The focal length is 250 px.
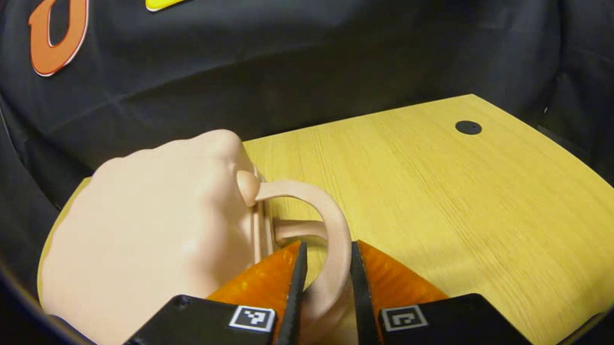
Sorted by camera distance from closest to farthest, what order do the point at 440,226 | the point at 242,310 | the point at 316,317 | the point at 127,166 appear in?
the point at 242,310
the point at 316,317
the point at 127,166
the point at 440,226

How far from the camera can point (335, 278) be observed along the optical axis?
4.78 inches

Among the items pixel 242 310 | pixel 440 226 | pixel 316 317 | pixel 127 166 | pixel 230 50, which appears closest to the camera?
pixel 242 310

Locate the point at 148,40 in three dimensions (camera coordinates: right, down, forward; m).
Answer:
(-0.293, -0.245, 0.301)

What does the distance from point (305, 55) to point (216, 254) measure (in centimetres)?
37.0

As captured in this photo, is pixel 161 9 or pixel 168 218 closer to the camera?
pixel 168 218

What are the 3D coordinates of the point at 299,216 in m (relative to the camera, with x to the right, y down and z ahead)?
(-0.010, 0.061, 0.293)

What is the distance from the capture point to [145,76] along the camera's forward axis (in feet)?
1.12

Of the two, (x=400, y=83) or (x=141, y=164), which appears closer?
(x=141, y=164)

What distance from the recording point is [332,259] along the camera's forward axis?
129 mm

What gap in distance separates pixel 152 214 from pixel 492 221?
1.071ft

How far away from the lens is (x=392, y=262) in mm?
113

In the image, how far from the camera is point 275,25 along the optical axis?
0.32 m

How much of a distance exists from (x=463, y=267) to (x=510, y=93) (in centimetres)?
61.5

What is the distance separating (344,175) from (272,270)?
0.808ft

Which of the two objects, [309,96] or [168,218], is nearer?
[168,218]

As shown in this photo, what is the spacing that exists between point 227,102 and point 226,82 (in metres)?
0.04

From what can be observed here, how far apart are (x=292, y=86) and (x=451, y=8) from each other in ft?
1.27

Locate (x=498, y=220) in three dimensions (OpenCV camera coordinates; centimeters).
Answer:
(21.8, 7.4, 21.3)

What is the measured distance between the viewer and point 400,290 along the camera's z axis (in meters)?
0.09

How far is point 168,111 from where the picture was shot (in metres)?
0.39

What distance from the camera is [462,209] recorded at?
9.67 inches

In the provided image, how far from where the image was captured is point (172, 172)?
0.550 feet
